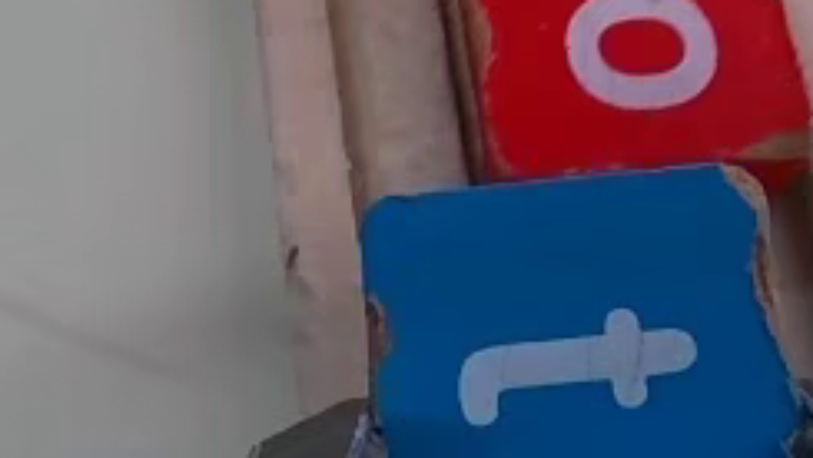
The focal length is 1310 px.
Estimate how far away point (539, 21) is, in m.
0.13
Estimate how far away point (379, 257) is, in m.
0.10
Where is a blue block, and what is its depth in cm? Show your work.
Location: (585, 389)
Edge pixels: (376, 405), (785, 367)
Span in the image = √((785 − 376)² + (405 − 367)²) = 411 px
Physical span ≈ 3.1 cm
Depth = focal length × physical span ÷ span in the image = 1310 × 3.1 ÷ 411 = 9.9 cm
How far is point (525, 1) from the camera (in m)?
0.13
